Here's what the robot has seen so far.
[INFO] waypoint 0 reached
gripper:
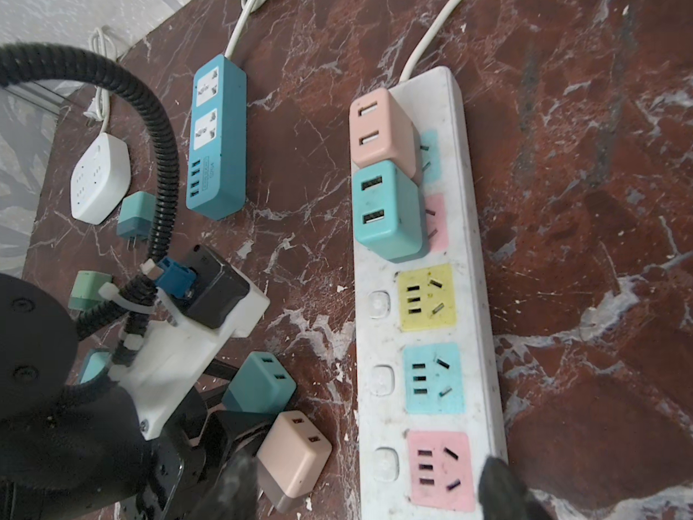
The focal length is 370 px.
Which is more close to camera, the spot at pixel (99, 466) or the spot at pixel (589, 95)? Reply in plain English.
The spot at pixel (99, 466).
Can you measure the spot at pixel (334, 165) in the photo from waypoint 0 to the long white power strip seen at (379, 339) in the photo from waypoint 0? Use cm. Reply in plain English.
15.6 cm or so.
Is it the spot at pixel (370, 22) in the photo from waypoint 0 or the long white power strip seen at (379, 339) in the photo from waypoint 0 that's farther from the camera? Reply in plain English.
The spot at pixel (370, 22) in the photo from waypoint 0, I'd say.
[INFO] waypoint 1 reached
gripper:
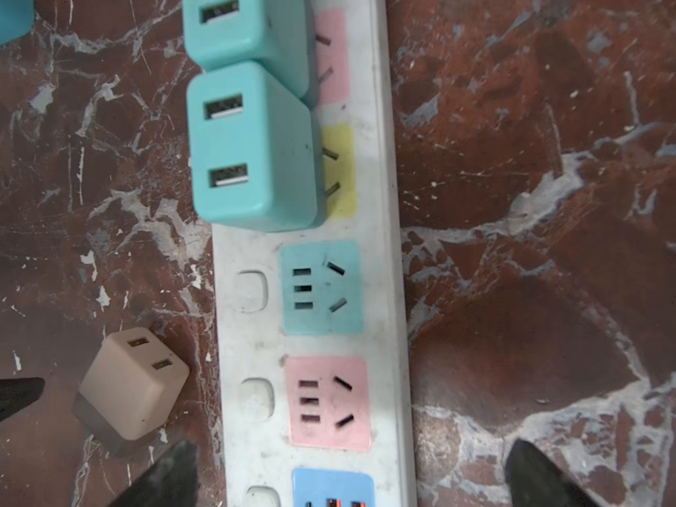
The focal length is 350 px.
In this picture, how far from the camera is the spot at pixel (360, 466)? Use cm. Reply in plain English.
13.5 cm.
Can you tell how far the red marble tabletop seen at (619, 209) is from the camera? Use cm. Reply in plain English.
Its depth is about 13.5 cm.
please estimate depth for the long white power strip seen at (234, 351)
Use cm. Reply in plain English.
Looks like 15.1 cm.
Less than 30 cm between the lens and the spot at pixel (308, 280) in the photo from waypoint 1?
yes
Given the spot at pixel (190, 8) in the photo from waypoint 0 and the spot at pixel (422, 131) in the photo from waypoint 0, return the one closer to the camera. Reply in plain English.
The spot at pixel (422, 131) in the photo from waypoint 0 sits closer.
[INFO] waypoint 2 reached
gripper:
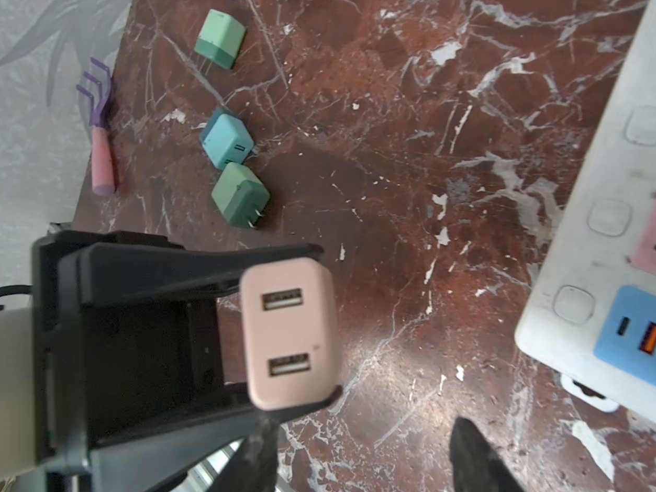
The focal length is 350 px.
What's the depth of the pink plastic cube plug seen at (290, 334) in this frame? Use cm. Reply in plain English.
Somewhere near 10.8 cm.
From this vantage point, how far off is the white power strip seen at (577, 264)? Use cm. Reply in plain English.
About 16.3 cm from the camera.
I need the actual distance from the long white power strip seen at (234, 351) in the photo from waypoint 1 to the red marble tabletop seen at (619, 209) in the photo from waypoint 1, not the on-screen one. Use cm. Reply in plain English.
It's about 16.4 cm.
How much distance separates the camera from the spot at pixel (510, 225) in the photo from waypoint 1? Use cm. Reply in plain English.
Estimated at 14.7 cm.
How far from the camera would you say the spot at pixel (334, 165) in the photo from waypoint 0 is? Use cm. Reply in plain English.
Close to 32.0 cm.
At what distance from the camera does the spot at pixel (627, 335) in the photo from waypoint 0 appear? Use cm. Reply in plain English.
Looks like 18.3 cm.
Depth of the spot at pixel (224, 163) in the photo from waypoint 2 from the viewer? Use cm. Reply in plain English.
Depth: 35.5 cm.
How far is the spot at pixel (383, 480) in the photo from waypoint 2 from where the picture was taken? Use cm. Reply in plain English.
Looks like 24.8 cm.
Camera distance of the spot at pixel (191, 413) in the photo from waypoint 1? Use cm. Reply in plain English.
Close to 19.5 cm.
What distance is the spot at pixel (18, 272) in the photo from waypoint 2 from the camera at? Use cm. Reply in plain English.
66.9 cm, roughly.
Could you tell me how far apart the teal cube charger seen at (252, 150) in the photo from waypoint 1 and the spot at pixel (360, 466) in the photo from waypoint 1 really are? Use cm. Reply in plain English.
~11.4 cm
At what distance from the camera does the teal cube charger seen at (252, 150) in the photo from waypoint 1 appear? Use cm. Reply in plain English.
It's roughly 9.7 cm from the lens.
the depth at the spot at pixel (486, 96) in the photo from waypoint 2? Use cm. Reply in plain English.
Estimated at 22.3 cm.
